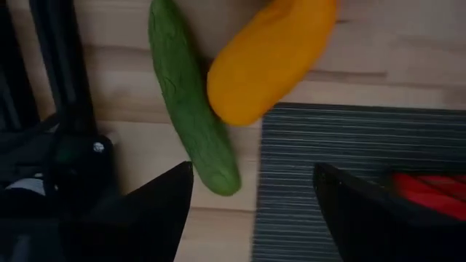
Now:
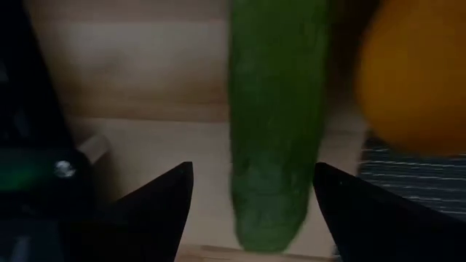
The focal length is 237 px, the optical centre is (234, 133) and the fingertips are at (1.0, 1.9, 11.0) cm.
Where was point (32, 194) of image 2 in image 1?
[77, 162]
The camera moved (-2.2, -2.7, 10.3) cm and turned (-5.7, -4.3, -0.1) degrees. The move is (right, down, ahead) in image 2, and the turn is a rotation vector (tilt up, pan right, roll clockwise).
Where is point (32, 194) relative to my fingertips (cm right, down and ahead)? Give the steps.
Match in image 1: (77, 162)
Lens distortion: small
With the camera's turn undone = (77, 162) rotated by (5.7, 4.3, 0.1) degrees = (102, 137)
Shift in x = 102 − 32 = 70 px
Pixels from centre = 102 − 234 = -132 px
Depth = (focal length × move right − pixels from centre × move ahead) / shift = (237 × (-2.2) − (-132) × 10.3) / 70 = (-521.4 − (-1359.6)) / 70 = 838.2 / 70 = 12.0 cm
Right of the camera ≈ -10.4 cm
Down from the camera ≈ 3.2 cm
From the fingertips = (right, down, depth) − fingertips = (-10.4, 3.2, 12.0) − (1.0, 1.9, 11.0) = (-11.4, 1.3, 1.0) cm
Between the fingers? no
